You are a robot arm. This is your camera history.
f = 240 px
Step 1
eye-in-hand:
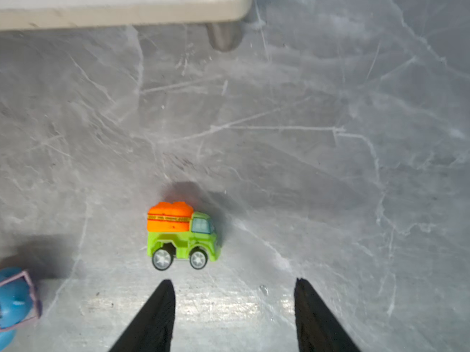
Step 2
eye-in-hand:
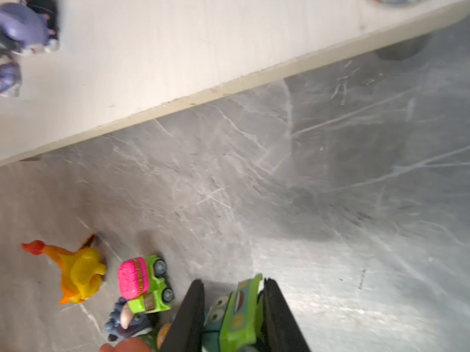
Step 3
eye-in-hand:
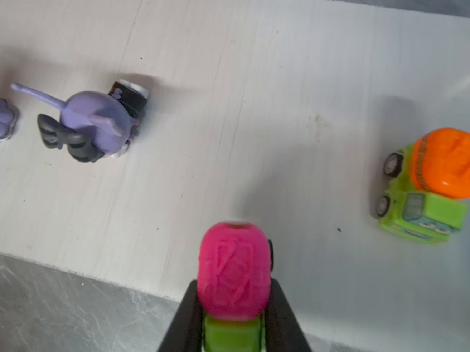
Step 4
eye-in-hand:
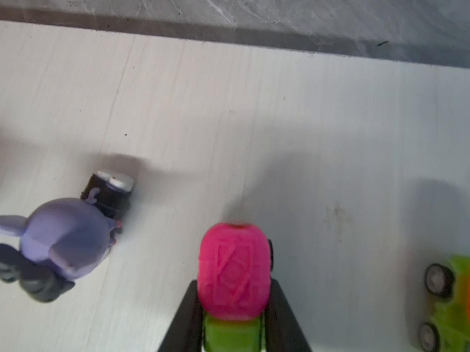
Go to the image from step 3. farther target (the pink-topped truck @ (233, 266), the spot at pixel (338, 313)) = spot at pixel (338, 313)
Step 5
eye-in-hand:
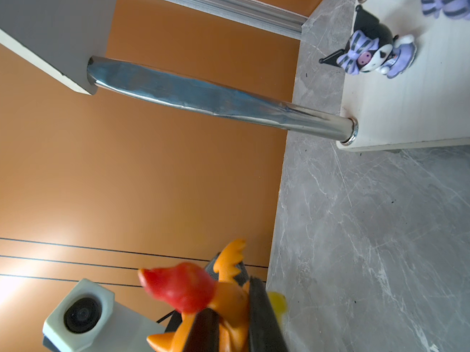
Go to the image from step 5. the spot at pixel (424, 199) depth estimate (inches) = 9.5
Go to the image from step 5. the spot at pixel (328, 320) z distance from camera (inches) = 14.3
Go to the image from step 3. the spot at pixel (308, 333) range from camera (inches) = 5.2
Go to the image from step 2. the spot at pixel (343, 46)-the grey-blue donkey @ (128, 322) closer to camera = spot at pixel (343, 46)
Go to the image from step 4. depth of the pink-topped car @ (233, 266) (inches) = 3.3
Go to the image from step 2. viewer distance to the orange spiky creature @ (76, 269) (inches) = 10.0
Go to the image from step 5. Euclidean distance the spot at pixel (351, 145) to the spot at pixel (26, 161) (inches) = 26.0
